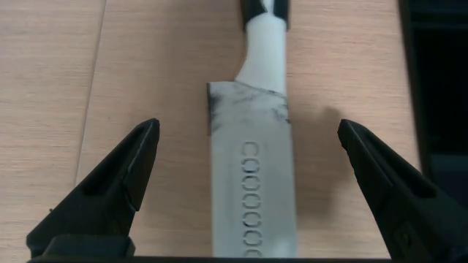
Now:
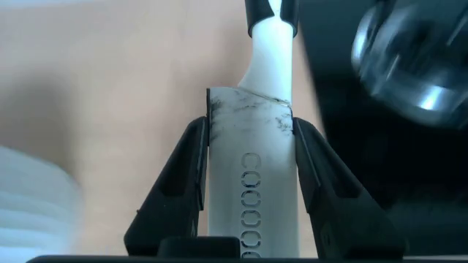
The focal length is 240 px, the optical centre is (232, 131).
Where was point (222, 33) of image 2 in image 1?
out of view
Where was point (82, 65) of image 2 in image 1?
out of view
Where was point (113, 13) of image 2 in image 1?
out of view
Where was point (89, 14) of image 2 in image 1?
out of view
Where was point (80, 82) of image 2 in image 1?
out of view
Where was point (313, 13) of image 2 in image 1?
out of view
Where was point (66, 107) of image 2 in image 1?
out of view
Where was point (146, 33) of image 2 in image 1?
out of view
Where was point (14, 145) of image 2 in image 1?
out of view
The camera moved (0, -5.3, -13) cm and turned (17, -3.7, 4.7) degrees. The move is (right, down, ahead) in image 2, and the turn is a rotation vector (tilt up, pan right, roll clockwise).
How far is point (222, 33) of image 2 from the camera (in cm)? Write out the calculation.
Same point in image 1: out of view, so can't triangulate
Depth ≈ 37.6 cm
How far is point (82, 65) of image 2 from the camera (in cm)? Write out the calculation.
Same point in image 1: out of view, so can't triangulate
Depth ≈ 38.3 cm
